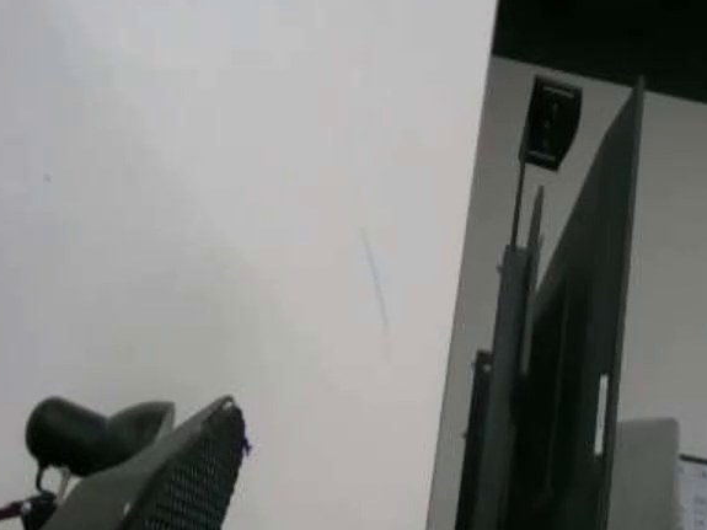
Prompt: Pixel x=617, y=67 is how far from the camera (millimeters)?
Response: Around 2398 millimeters

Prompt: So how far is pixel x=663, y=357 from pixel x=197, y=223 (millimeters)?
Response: Around 1966 millimeters

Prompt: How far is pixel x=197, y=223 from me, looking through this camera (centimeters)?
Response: Around 84.9 centimeters

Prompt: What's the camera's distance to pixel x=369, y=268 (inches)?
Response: Around 32.4 inches

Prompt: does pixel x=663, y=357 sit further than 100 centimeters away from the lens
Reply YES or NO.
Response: YES

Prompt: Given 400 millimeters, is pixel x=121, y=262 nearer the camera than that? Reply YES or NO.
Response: NO

